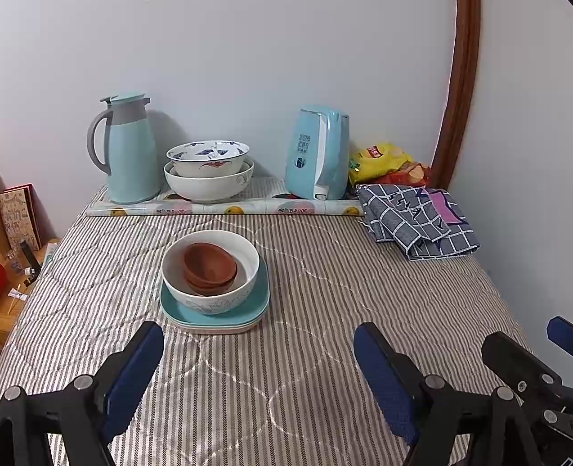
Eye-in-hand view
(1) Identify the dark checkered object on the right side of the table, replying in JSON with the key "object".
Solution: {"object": "folded cloth"}
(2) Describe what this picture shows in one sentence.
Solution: A tabletop against a pale wall holds stacked dishes, two bluish containers, a folded cloth and a colourful packet, with black gripper parts visible at the bottom edge.
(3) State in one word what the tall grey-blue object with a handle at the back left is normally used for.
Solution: Pouring
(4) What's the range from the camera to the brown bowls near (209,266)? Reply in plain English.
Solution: The camera is 352 millimeters from the brown bowls near (209,266).
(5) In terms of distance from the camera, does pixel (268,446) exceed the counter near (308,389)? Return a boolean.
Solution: false
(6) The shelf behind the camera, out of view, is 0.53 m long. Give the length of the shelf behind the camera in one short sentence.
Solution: The shelf behind the camera is 0.53 m long.
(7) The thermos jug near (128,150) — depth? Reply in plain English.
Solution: About 487 millimeters from the camera.
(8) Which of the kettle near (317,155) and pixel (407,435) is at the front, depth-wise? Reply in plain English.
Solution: Pixel (407,435) is nearer.
